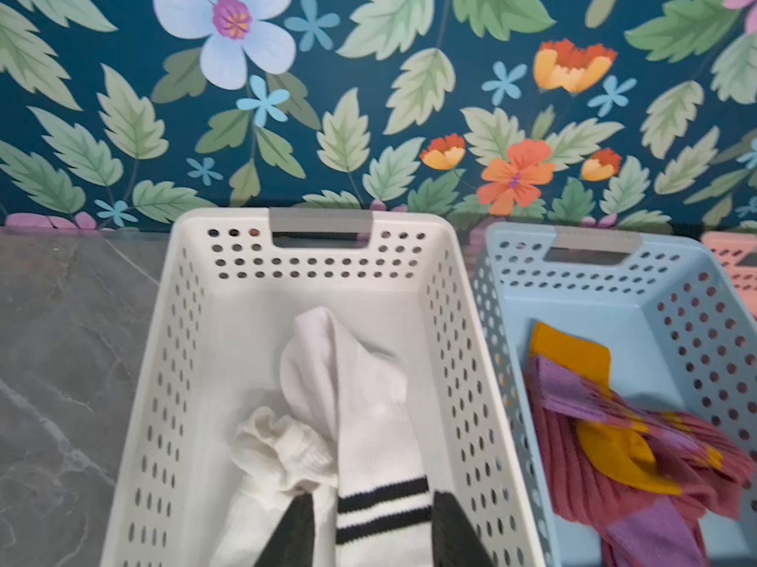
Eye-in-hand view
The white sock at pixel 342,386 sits 25.1 cm from the camera.
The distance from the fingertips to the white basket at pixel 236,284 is 27.6 cm.
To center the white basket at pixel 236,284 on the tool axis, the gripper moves 12.2 cm to the left and 6.0 cm down.
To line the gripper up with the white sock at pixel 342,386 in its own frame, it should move 2.4 cm to the left and 7.7 cm down.
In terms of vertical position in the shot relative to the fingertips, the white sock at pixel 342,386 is further up.
